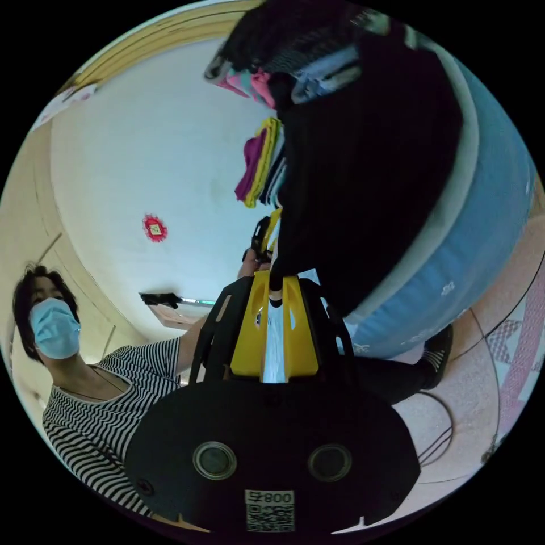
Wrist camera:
(1) What depth does the camera see the spot at (179, 246) at?
Solution: 1.39 m.
(2) Estimate depth: the spot at (235, 254).
Solution: 1.51 m.
(3) How much distance lies between the spot at (235, 202) and the spot at (156, 227), point to point?
Solution: 0.81 m.
(4) Not the pixel distance, the real one: how far is the spot at (235, 254) from the spot at (155, 160)?
Solution: 1.08 m.
(5) Quick one: the spot at (138, 246) or the spot at (235, 202), which is farther out from the camera?
Solution: The spot at (138, 246).
(6) In this picture, how far from the camera is the spot at (156, 227)?
Solution: 1.21 m.
(7) What depth does the camera see the spot at (155, 160) at?
Solution: 0.79 m.
